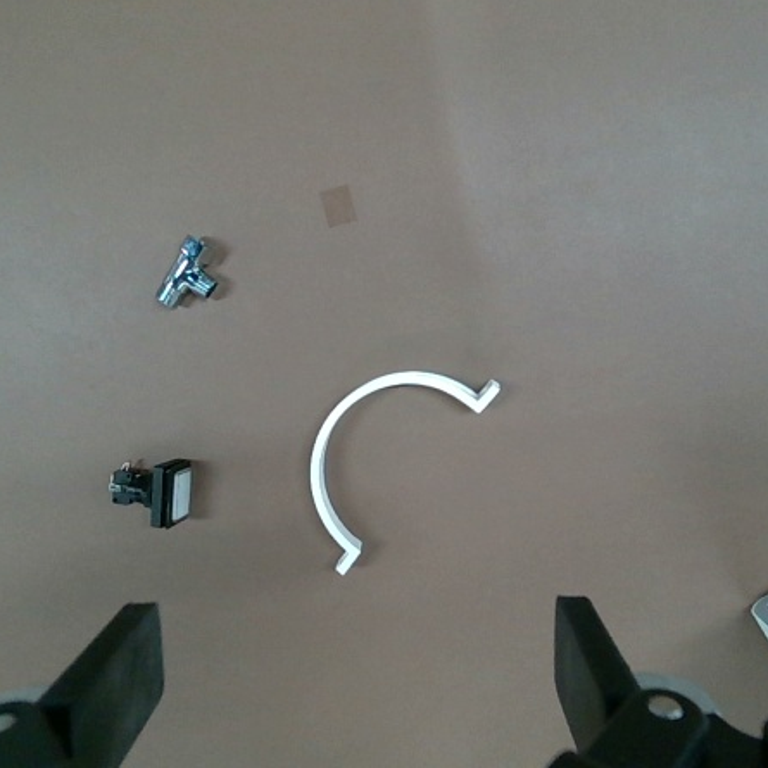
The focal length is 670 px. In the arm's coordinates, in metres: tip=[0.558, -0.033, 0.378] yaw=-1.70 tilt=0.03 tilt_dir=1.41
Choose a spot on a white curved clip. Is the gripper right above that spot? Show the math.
White curved clip: at (408, 378)
Where the gripper would land: (405, 396)
Offset right in the picture ≈ 0.003 m
Offset up in the picture ≈ 0.016 m
Picture right, in the arm's axes = (cos(yaw), sin(yaw)) = (cos(-1.70), sin(-1.70)) = (-0.129, -0.992)
Picture up, in the arm's axes = (-sin(yaw), cos(yaw)) = (0.992, -0.129)
Move = offset right × picture right + offset up × picture up = 0.003 × (-0.129, -0.992) + 0.016 × (0.992, -0.129) = (0.015, -0.005) m
Target = tip + move = (0.558, -0.033) + (0.015, -0.005) = (0.573, -0.038) m
Distance to move = √(0.015² + (-0.005)²) = 0.016 m
Lined up (within 0.02 m)? 0.016 < 0.02, so yes
